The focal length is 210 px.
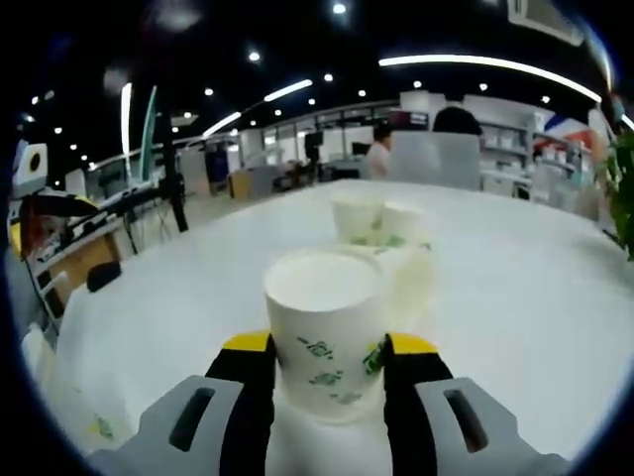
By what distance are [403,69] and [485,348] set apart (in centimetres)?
484.2

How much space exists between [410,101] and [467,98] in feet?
4.611

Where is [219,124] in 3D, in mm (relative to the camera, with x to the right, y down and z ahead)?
(-3038, -3304, 4704)

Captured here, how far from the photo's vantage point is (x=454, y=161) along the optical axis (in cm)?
76.1

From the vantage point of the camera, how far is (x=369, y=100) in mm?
4619

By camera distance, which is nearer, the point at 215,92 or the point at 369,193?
the point at 369,193

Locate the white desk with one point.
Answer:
[514,297]

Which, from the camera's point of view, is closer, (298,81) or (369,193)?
(369,193)

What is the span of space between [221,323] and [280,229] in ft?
0.850

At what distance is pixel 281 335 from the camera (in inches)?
3.23

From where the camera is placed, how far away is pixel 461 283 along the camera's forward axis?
0.197 meters

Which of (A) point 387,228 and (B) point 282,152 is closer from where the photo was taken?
(A) point 387,228

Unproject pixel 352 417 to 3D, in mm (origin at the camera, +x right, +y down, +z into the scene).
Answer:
(15, 103, 90)

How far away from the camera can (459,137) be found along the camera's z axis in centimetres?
72.0

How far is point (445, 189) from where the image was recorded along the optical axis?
0.736 metres

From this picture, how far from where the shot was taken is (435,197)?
59.7cm

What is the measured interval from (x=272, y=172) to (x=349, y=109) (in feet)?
8.852

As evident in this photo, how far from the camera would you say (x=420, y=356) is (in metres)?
0.077
